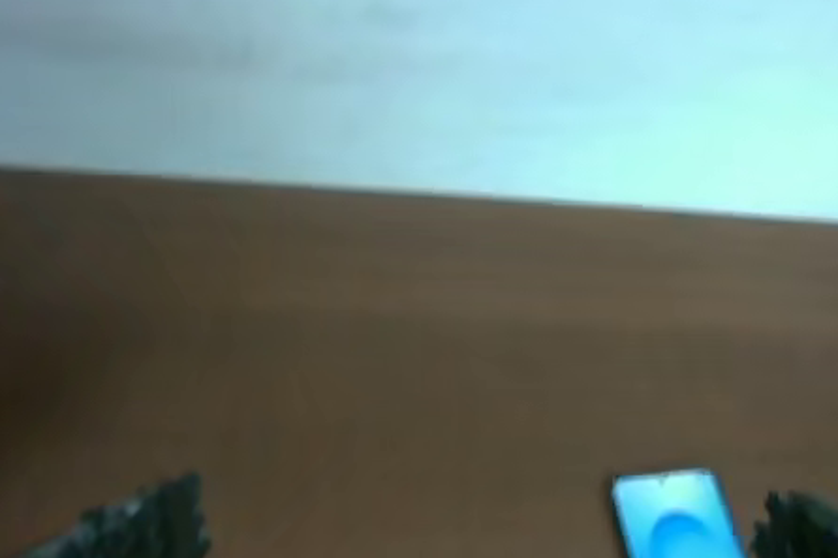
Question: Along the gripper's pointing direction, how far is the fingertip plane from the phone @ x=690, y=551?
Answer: 20.9 centimeters more.

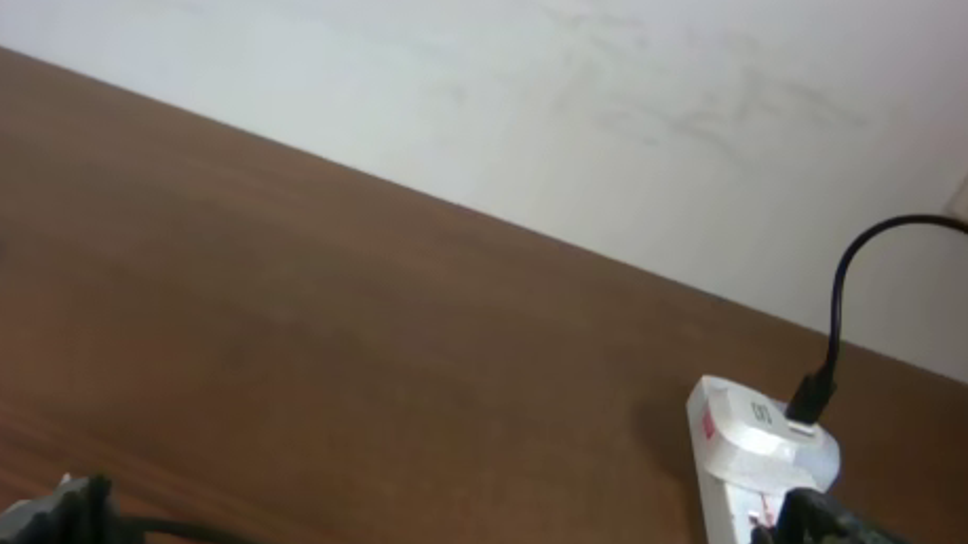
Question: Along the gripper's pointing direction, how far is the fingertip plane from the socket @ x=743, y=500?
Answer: 19.6 centimeters more.

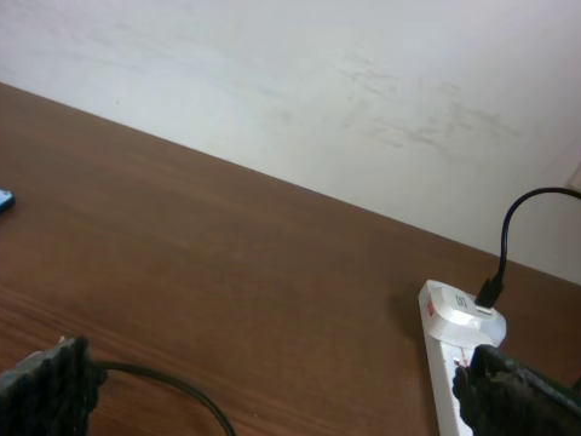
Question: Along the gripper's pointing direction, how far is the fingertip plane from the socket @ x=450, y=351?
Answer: 19.6 centimeters more.

